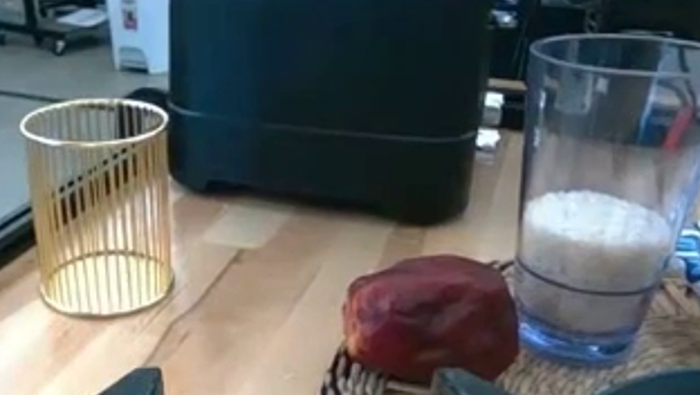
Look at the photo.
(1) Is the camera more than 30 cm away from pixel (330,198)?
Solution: Yes.
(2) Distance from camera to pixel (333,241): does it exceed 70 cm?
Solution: No.
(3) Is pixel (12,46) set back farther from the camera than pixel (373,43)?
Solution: Yes.
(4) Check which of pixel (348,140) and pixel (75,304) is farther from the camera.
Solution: Pixel (348,140).
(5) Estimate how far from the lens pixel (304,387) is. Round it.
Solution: 35 cm.
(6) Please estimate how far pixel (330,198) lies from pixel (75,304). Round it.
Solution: 20 cm.
